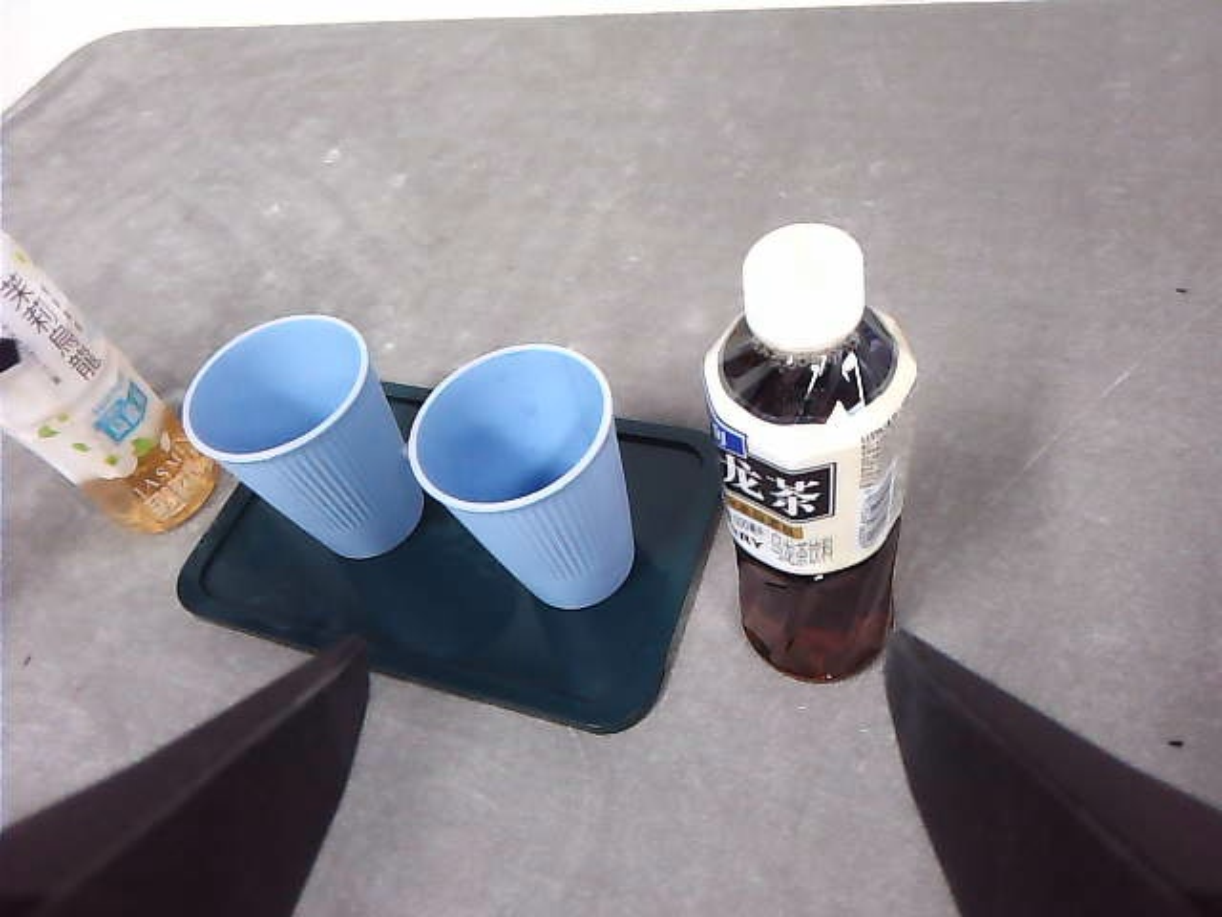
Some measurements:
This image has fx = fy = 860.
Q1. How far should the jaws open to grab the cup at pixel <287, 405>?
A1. 7.6 cm.

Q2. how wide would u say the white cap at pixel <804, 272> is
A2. 3.0 cm.

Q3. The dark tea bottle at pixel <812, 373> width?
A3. 5.5 cm.

